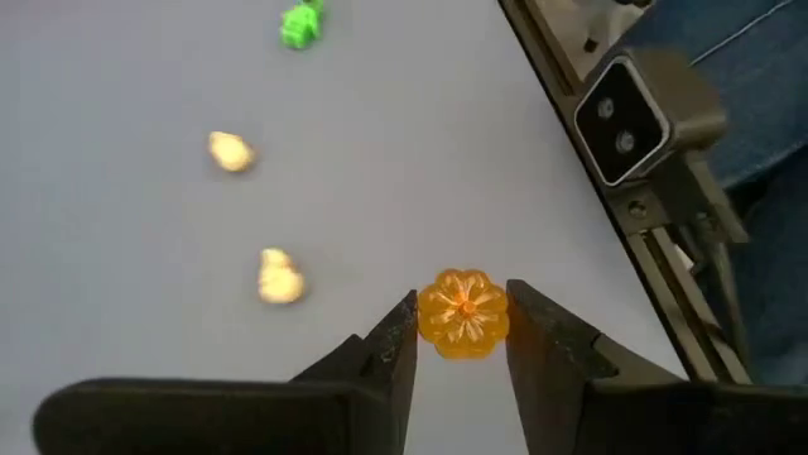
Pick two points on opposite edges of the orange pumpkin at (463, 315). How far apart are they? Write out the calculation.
Real span ≈ 2.2 cm
Opposite edges: (463, 269), (463, 359)
Span in pixels = 359 - 269 = 90 px
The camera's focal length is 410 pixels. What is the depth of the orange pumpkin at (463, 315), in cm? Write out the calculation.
Depth = focal length × real span / span in pixels = 410 × 2.2 / 90 = 10.0 cm
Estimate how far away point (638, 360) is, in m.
0.065
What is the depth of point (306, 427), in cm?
3.5
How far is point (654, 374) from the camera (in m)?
0.060
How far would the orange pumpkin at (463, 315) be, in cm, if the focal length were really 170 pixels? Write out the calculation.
Depth = focal length × real span / span in pixels = 170 × 2.2 / 90 = 4.2 cm
